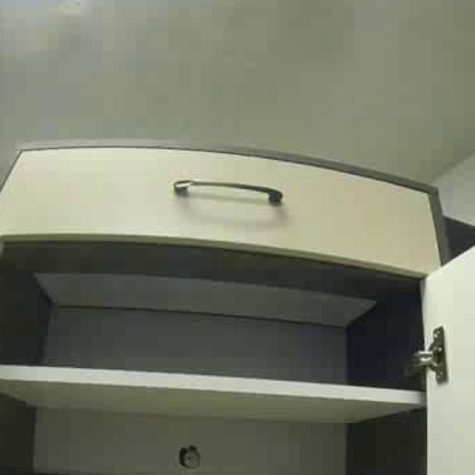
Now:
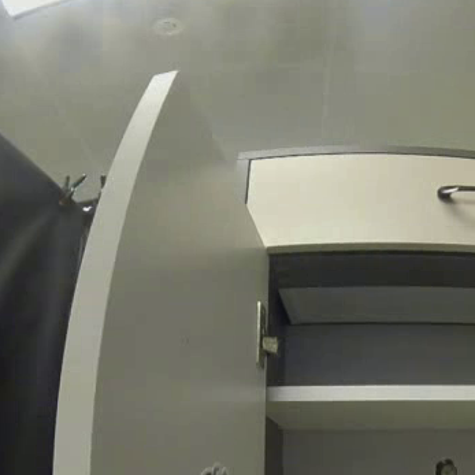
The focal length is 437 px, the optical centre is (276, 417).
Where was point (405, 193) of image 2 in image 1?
[143, 186]
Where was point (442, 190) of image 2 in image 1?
[178, 184]
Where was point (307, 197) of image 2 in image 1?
[54, 186]
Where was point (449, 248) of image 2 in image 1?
[176, 241]
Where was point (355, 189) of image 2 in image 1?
[99, 180]
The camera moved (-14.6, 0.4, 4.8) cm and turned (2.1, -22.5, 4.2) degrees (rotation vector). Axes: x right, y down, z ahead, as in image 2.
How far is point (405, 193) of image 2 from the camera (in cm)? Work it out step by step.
In image 1: (143, 186)
Lens distortion: too large to triangulate
Depth ≈ 43.1 cm
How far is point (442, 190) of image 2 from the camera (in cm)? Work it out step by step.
In image 1: (178, 184)
Lens distortion: too large to triangulate
Depth ≈ 41.4 cm
